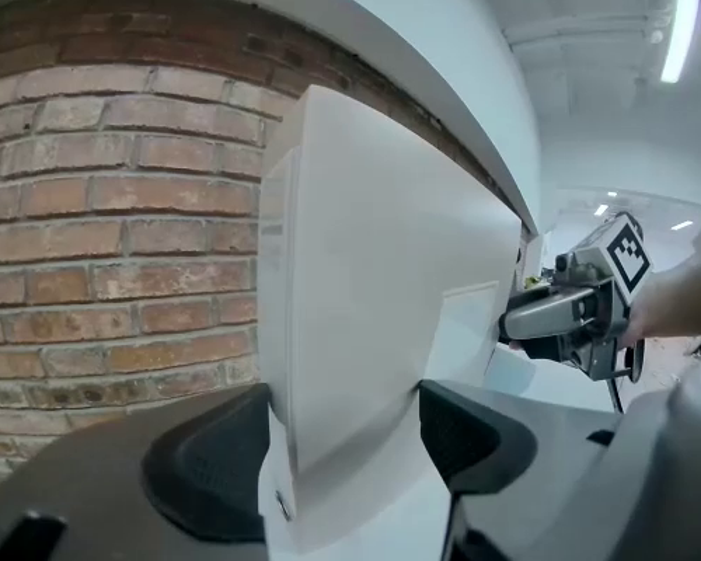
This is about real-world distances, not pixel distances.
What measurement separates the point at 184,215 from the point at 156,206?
0.042m

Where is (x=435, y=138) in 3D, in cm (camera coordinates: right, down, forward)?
(27.5, -45.9, 58.3)

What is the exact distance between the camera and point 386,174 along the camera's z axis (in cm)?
6.1

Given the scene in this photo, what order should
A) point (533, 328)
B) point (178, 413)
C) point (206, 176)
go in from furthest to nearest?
point (206, 176)
point (533, 328)
point (178, 413)

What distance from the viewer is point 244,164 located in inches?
11.18

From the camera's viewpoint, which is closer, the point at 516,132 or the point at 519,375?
the point at 519,375

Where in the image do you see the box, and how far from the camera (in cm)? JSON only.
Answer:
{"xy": [379, 271], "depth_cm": 6.6}

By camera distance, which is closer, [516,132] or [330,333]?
[330,333]

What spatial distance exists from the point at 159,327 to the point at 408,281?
35.2cm

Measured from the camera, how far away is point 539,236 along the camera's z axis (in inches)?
86.61

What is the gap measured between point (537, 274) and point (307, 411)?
325.8 cm

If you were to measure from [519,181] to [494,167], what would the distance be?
0.324 metres

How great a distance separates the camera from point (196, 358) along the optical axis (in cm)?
28.3

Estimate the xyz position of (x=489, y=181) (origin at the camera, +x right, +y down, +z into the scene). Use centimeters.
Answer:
(74.5, -52.6, 95.6)

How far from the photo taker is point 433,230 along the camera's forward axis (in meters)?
0.080

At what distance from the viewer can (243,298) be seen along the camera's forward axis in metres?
0.323

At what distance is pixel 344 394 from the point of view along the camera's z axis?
0.226 ft

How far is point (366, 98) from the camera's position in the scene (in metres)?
0.398
